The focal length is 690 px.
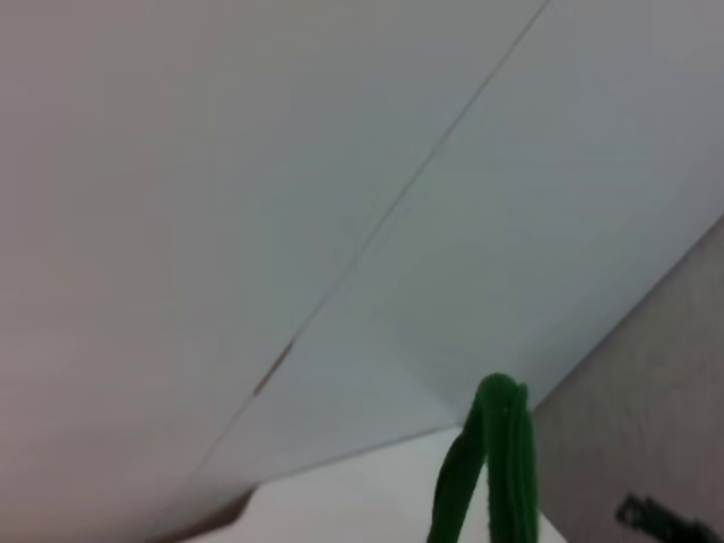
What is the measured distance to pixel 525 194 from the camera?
19.18 inches

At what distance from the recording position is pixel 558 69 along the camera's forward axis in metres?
0.394

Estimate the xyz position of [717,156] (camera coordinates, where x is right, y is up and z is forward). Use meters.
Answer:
(0.401, 0.131, 0.770)

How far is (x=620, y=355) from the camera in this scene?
112.1 cm

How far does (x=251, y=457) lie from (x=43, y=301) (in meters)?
0.268

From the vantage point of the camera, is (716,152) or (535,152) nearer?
(535,152)

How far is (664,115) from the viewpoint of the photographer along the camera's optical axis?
56.4cm

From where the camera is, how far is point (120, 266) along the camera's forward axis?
276 mm

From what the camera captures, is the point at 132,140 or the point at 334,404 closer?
the point at 132,140

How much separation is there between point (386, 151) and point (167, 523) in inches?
12.16

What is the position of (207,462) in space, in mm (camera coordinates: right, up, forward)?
(-96, -123, 455)

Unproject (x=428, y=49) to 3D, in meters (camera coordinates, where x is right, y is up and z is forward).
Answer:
(0.033, 0.100, 0.307)

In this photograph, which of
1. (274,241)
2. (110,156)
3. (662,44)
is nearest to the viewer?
(110,156)

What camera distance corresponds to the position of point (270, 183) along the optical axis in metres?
0.300

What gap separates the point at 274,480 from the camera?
56.0 centimetres

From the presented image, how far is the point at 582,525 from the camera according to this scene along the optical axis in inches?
44.97

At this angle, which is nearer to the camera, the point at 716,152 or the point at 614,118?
the point at 614,118

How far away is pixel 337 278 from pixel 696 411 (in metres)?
0.855

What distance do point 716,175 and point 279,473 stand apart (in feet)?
2.050

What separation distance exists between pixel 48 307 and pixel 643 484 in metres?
1.045

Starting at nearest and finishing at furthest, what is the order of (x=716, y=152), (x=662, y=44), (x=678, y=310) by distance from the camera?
(x=662, y=44)
(x=716, y=152)
(x=678, y=310)

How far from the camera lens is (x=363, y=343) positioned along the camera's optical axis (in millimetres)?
486

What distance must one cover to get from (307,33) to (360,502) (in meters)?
0.458
